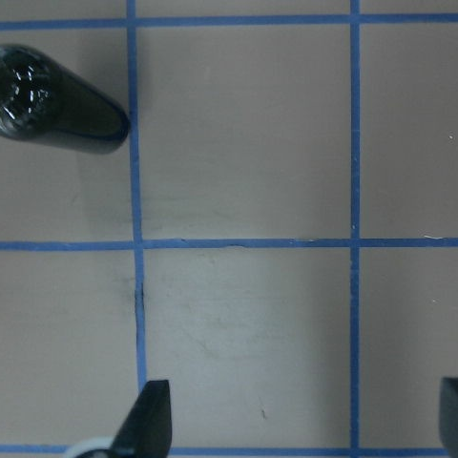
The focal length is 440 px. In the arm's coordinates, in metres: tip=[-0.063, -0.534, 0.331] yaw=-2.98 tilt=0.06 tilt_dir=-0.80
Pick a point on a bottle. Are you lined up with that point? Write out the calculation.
Bottle: at (29, 99)
Where the gripper would land: (289, 264)
Offset right in the image ≈ -0.186 m
Offset up in the image ≈ 0.144 m
Image right, in the arm's axes = (cos(yaw), sin(yaw)) = (cos(-2.98), sin(-2.98)) = (-0.987, -0.161)
Image up, in the arm's axes = (-sin(yaw), cos(yaw)) = (0.161, -0.987)
Move = offset right × image right + offset up × image up = -0.186 × (-0.987, -0.161) + 0.144 × (0.161, -0.987) = (0.207, -0.112) m
New position = tip + move = (-0.063, -0.534) + (0.207, -0.112) = (0.144, -0.646) m
Length of the move = √(0.207² + (-0.112)²) = 0.235 m
Lined up (within 0.02 m)? 0.235 ≥ 0.02, so no
